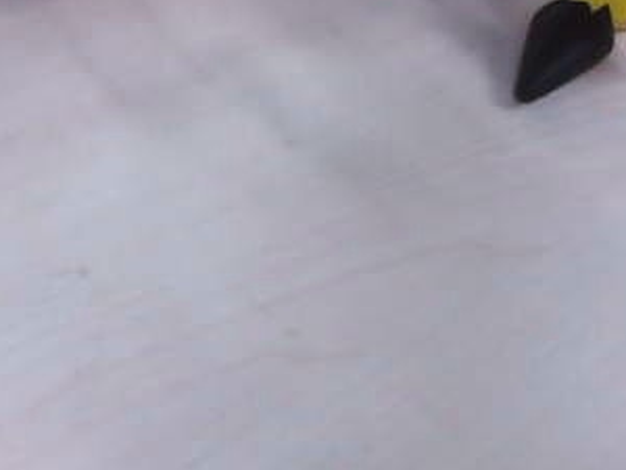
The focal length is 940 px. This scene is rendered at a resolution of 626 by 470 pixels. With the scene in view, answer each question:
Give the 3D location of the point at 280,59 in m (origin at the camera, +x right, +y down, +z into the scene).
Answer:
(-0.008, -0.044, 0.240)

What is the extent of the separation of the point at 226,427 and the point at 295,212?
0.173 ft

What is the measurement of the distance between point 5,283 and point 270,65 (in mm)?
83

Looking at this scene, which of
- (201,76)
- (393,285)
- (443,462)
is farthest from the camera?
(201,76)

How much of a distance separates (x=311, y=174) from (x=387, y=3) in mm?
63

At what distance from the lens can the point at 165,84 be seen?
0.776ft

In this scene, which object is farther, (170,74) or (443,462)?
(170,74)

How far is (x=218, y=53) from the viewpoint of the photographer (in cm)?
24.3

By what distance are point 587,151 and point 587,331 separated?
4.9cm

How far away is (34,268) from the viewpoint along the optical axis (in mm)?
204

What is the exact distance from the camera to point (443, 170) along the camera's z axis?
21.3 cm

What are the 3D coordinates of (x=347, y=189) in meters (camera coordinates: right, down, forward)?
(0.008, -0.010, 0.212)

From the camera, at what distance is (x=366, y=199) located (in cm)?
20.9

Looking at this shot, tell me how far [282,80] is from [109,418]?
96 mm

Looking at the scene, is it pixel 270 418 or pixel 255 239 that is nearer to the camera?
pixel 270 418

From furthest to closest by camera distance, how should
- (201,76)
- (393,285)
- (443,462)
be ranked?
(201,76) > (393,285) > (443,462)

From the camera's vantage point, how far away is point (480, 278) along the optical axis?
194mm

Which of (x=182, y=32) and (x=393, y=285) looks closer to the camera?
(x=393, y=285)

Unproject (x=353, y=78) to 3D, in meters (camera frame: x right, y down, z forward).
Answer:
(0.010, -0.039, 0.234)

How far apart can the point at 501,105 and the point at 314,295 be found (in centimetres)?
6.9

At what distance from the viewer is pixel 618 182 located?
0.207m

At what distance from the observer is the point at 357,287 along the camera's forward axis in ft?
0.639

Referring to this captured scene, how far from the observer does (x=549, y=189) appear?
207 mm
